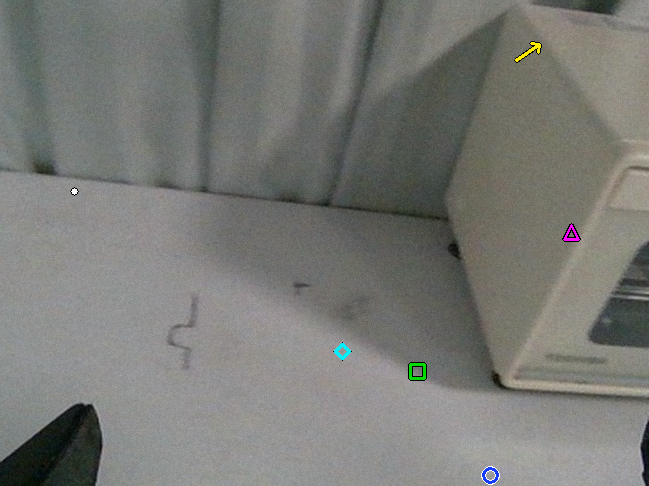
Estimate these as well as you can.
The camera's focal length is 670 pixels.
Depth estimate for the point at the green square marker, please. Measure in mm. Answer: about 456 millimeters
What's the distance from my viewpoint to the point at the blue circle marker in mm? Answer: about 400 millimeters
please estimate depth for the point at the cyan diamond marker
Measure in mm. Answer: about 462 millimeters
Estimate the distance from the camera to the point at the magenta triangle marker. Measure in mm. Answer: about 357 millimeters
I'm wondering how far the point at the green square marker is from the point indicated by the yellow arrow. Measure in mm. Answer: about 224 millimeters
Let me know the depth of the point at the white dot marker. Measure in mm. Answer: about 553 millimeters
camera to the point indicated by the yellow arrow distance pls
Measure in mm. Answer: about 418 millimeters
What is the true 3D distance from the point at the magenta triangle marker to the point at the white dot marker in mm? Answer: about 394 millimeters
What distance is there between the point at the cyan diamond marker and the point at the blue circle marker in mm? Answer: about 126 millimeters
